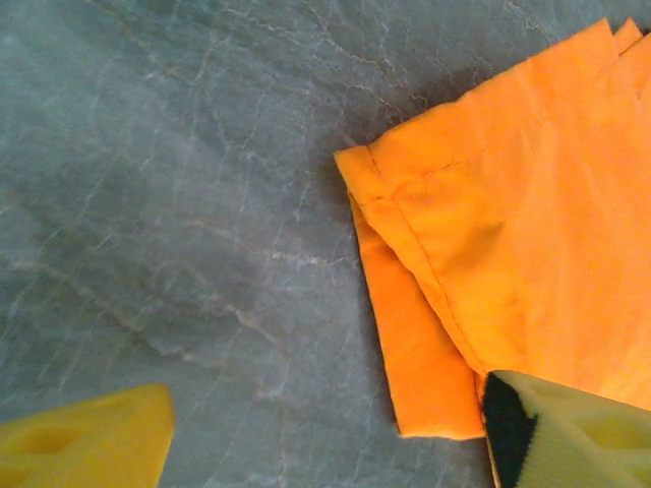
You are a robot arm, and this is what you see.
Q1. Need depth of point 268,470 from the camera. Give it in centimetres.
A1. 15.5 centimetres

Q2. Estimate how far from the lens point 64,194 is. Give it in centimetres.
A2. 11.4 centimetres

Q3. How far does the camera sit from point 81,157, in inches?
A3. 4.5 inches

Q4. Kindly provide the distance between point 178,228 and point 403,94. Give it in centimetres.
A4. 10.7 centimetres

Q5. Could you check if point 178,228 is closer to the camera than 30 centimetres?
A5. yes

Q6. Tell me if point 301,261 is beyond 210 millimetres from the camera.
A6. no

